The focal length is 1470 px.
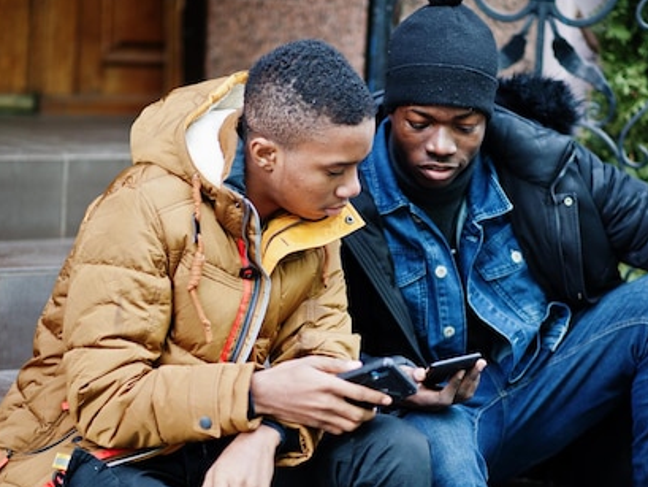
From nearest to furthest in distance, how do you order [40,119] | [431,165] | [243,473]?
[243,473] < [431,165] < [40,119]

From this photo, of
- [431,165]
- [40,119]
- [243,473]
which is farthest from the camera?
[40,119]

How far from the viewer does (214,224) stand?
316 centimetres

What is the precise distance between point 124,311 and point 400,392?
1.97 feet

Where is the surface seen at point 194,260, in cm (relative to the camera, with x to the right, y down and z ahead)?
(-27, 4, 311)

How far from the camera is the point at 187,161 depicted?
3170mm

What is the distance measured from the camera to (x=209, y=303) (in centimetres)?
315

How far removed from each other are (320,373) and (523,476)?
4.51 feet

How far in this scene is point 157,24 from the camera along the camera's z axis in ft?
20.8

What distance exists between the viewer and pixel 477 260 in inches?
150

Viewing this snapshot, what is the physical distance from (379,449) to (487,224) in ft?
3.04

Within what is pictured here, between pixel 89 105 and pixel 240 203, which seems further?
pixel 89 105

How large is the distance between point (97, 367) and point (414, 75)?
3.80 ft

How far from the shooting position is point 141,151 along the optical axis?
3.22 m

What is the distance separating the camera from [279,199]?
321cm

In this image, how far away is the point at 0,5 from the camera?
5.96 m

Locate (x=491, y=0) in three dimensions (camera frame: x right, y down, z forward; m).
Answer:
(0.57, -0.83, 5.04)

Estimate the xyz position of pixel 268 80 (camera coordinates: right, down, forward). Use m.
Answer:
(-0.12, -0.35, 3.14)

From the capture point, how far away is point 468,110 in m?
3.64

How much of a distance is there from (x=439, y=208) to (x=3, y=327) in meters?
1.31

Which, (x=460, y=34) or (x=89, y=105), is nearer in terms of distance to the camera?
(x=460, y=34)

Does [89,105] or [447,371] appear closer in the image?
[447,371]

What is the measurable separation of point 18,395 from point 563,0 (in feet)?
8.84
